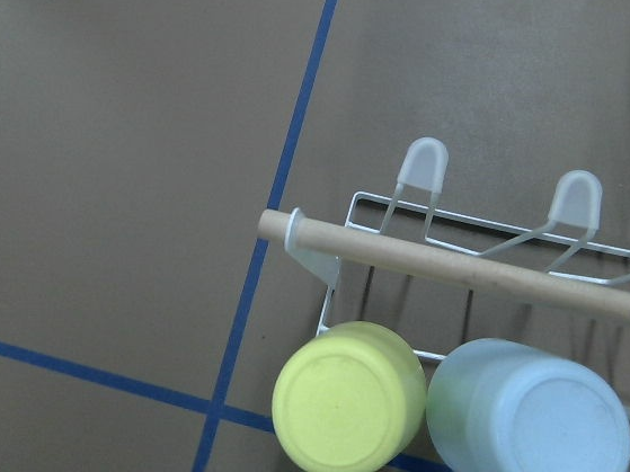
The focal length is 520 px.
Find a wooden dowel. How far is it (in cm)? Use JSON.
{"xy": [508, 281], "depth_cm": 20.3}
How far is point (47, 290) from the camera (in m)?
0.416
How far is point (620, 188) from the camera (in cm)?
38.1
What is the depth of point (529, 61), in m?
0.417
